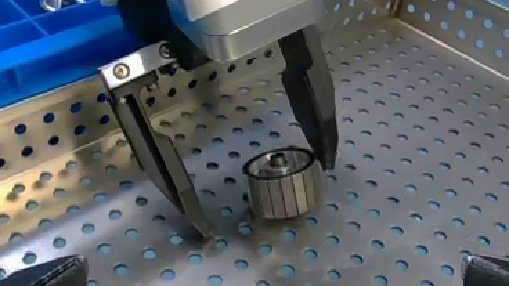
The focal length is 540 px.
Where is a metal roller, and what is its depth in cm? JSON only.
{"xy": [282, 176], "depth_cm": 24.6}
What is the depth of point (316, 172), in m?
0.251
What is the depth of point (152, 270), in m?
0.234
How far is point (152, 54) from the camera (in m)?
0.212
